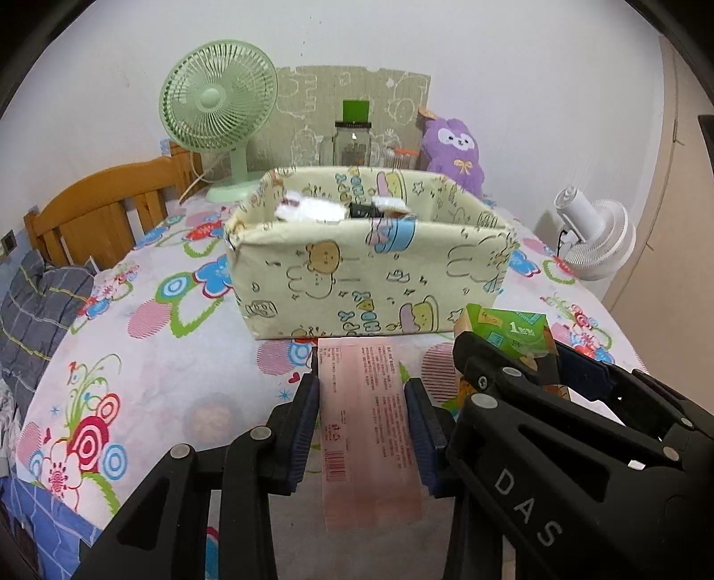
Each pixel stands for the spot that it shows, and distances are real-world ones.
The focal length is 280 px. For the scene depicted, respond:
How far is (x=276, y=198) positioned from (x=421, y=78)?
1.761 feet

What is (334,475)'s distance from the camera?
92mm

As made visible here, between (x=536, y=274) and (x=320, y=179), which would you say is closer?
(x=320, y=179)

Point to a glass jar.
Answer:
(353, 143)

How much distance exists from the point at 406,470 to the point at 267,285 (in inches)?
5.17

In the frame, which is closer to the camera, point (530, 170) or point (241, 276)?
point (241, 276)

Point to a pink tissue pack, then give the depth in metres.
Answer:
[368,428], 0.105 metres

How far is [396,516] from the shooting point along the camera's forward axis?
8.3 cm

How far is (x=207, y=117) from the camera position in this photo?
30.9cm

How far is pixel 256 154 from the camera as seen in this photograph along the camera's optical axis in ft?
1.835

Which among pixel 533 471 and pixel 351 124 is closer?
pixel 533 471

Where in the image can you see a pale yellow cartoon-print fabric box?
(357,277)

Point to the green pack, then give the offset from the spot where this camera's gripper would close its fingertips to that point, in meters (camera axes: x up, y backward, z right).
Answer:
[513, 330], offset (0.025, 0.010, 0.076)

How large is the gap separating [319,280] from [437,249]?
7.7cm

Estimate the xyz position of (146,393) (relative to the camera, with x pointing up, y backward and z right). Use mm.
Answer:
(-63, -160, -166)

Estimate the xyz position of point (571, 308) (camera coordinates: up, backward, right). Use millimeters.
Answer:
(4, -265, 261)

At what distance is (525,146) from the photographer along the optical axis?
1.870ft

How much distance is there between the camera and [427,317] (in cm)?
20.6

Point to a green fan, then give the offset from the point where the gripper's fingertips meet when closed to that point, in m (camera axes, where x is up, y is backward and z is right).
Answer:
(219, 103), offset (0.365, -0.168, -0.222)

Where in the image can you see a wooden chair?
(103, 201)

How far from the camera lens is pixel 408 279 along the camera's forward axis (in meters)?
0.179

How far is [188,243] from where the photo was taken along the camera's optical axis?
330 millimetres

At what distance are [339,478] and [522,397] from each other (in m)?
0.072
